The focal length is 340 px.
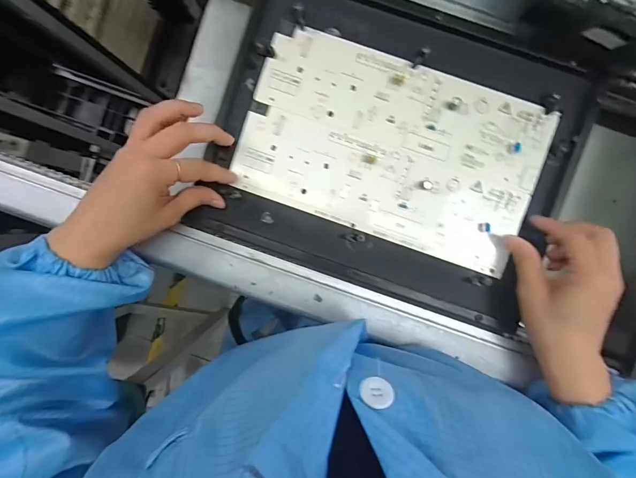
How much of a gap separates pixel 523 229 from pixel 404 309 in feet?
0.47

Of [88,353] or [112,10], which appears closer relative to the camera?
[88,353]

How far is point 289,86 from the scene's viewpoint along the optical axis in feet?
1.13

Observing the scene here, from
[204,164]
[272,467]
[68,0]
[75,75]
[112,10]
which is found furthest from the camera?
[75,75]

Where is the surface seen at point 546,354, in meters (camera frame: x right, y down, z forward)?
(0.199, 0.100, 0.299)

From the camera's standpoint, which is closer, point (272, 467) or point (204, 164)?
point (272, 467)

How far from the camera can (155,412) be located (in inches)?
10.48

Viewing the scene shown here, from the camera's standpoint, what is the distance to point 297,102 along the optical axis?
345 mm

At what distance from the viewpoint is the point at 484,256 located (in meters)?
0.35

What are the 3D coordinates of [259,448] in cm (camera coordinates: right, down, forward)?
(-3.1, 11.1, 18.2)

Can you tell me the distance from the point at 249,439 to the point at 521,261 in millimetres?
277

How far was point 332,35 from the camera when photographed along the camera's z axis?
341 mm

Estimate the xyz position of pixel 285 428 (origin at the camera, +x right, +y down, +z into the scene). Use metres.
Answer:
(-0.018, 0.104, 0.188)

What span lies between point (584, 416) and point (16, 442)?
16.53 inches

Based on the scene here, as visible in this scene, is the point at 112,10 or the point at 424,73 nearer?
the point at 424,73

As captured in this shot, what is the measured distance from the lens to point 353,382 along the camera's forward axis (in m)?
0.21

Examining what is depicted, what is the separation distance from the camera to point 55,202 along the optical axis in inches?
14.47

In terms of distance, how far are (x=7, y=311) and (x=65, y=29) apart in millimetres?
524

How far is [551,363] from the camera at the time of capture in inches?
11.68

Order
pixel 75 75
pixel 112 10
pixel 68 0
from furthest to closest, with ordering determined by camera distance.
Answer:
pixel 75 75 → pixel 112 10 → pixel 68 0

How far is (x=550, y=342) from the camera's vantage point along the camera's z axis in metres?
0.30

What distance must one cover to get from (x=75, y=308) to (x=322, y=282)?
0.21 metres

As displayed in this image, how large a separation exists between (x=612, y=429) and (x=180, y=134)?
1.330 feet
